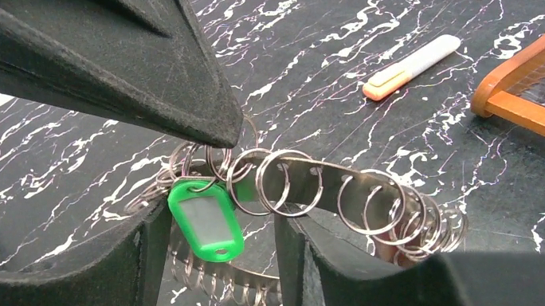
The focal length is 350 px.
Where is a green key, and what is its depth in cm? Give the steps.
Location: (201, 209)
Endpoints: (189, 180), (226, 261)
Apparent span = √((226 - 189)² + (261 - 180)²) = 89 px
Physical span ≈ 3.1 cm
Distance = focal length · physical span / apparent span = 350 · 3.1 / 89 = 12.2 cm
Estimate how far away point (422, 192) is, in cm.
26.1
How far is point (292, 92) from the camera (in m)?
0.384
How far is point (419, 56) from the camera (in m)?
0.349
